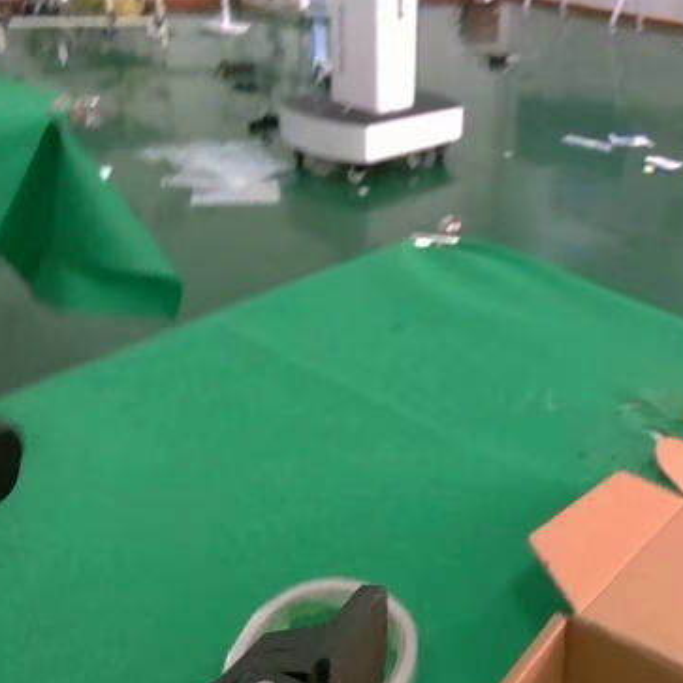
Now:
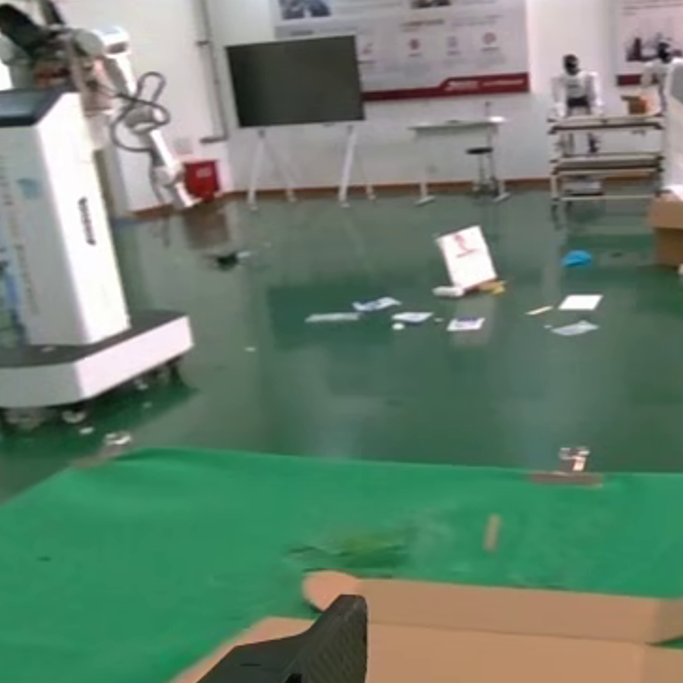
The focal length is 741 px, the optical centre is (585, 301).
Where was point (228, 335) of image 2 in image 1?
[484, 135]
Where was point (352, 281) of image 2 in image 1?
[600, 110]
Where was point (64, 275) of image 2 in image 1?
[371, 43]
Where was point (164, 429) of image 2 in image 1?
[424, 209]
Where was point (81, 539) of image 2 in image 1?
[428, 318]
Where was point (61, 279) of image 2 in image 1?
[368, 46]
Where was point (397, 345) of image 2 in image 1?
[638, 187]
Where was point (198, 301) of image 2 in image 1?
[466, 95]
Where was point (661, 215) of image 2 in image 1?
out of view
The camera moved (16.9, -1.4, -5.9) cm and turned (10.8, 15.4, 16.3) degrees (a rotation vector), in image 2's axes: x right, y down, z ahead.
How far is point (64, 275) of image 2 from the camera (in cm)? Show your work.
Match in image 1: (371, 43)
Lens distortion: too large to triangulate
Depth ≈ 264.8 cm
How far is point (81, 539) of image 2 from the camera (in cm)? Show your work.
Match in image 1: (428, 318)
Lens distortion: too large to triangulate
Depth ≈ 66.7 cm
